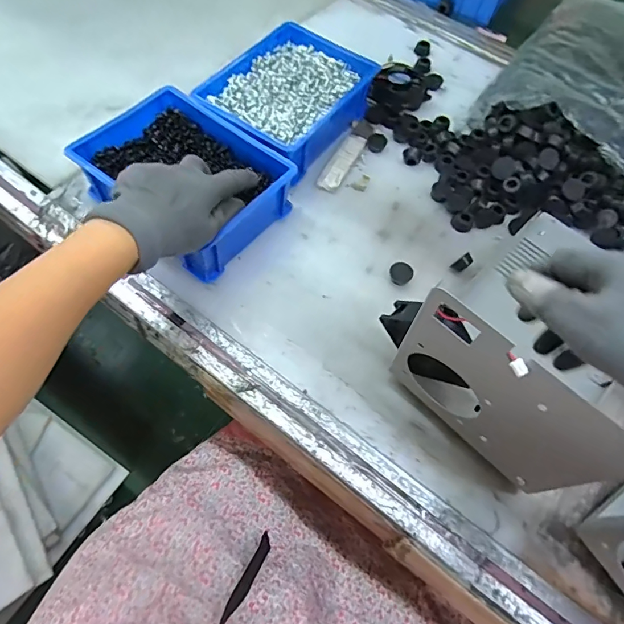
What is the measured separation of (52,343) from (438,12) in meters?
0.745

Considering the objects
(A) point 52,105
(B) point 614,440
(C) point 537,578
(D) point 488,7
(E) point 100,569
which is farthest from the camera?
(D) point 488,7

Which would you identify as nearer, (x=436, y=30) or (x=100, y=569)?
(x=100, y=569)

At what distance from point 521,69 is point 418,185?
20.8 centimetres

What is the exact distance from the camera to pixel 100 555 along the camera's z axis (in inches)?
17.14

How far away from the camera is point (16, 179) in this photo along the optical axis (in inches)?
20.08

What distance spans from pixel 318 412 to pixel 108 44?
611 mm

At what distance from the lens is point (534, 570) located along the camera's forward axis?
368 millimetres

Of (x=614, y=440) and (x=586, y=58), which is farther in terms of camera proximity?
(x=586, y=58)

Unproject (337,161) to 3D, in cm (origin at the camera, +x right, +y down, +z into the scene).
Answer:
(3.1, -18.4, 55.3)

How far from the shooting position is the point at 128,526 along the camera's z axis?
45.4cm

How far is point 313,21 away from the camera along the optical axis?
0.708m

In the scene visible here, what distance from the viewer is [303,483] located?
53.9 centimetres

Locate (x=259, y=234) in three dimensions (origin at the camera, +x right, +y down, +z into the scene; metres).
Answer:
(-0.058, -0.086, 0.499)

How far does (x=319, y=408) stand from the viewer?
41.3 centimetres

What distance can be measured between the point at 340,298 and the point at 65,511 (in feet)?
2.430

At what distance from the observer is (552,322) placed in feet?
0.862

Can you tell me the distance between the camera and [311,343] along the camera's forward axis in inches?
17.58

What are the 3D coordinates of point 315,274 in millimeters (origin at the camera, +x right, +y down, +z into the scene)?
(3, -40, 483)

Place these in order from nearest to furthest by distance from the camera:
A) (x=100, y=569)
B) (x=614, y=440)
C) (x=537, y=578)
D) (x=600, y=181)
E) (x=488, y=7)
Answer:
(x=614, y=440), (x=537, y=578), (x=100, y=569), (x=600, y=181), (x=488, y=7)

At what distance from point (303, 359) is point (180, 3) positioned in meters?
0.612

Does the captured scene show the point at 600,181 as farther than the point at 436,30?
No

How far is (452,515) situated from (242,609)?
0.209m
